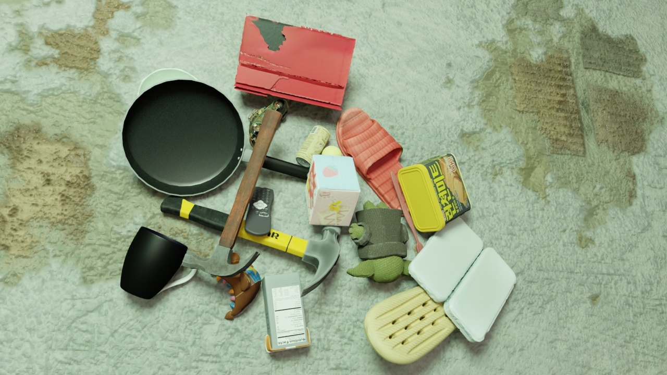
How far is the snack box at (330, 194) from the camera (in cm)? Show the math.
Edge pixels: (331, 155), (331, 225)
Actual size ≈ 12.8 cm
Size in pixels = 225 - 155 = 70 px
Focal length ≈ 480 px
Depth = focal length * actual size / size in pixels = 480 * 12.8 / 70 = 87.8 cm
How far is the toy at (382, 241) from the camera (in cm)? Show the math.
Edge pixels: (381, 202), (381, 283)
Actual size ≈ 15.0 cm
Size in pixels = 283 - 202 = 81 px
Depth = focal length * actual size / size in pixels = 480 * 15.0 / 81 = 88.9 cm
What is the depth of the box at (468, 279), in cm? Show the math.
Edge pixels: (429, 237), (498, 314)
Actual size ≈ 19.6 cm
Size in pixels = sqrt((498 - 429)^2 + (314 - 237)^2) = 103 px
Depth = focal length * actual size / size in pixels = 480 * 19.6 / 103 = 91.3 cm
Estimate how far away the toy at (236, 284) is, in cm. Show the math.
Edge pixels: (256, 270), (225, 318)
Actual size ≈ 9.9 cm
Size in pixels = sqrt((256 - 225)^2 + (318 - 270)^2) = 57 px
Depth = focal length * actual size / size in pixels = 480 * 9.9 / 57 = 83.4 cm
